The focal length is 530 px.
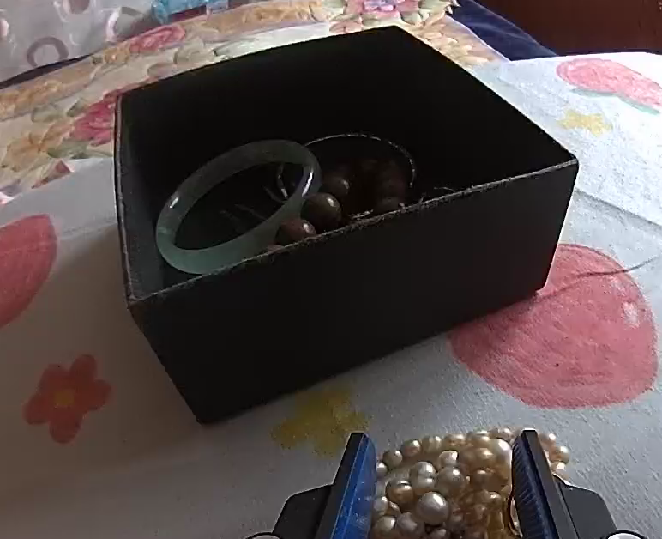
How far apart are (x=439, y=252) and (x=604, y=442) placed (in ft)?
0.25

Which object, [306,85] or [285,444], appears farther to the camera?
[306,85]

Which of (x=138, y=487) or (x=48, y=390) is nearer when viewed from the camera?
(x=138, y=487)

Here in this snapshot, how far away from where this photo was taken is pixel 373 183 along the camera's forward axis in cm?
19.0

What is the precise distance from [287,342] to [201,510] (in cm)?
5.5

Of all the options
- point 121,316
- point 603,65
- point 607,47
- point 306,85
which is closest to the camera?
point 121,316

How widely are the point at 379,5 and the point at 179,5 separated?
2.892 ft

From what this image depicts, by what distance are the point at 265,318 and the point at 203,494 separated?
56 millimetres

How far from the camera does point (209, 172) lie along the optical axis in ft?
0.74

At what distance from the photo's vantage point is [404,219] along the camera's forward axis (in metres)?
0.13

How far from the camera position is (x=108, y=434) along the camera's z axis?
156mm

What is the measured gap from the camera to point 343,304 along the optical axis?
5.51 inches

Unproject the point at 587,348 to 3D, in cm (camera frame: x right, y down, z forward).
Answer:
(8.5, 2.6, 15.9)

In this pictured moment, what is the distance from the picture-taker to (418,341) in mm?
168

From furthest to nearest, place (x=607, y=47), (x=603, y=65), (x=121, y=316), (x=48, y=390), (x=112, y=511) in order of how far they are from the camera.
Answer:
(x=607, y=47) > (x=603, y=65) > (x=121, y=316) > (x=48, y=390) > (x=112, y=511)

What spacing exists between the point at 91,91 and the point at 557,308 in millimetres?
1146

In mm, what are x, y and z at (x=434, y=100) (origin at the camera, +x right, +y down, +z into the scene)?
(40, -70, 207)

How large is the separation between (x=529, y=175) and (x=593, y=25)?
1.59 meters

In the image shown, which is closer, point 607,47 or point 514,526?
point 514,526

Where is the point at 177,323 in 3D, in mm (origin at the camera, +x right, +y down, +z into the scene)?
(-37, 12, 121)

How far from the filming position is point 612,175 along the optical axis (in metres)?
0.23

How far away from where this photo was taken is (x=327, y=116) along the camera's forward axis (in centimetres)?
23.4

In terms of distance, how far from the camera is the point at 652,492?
12.1 centimetres
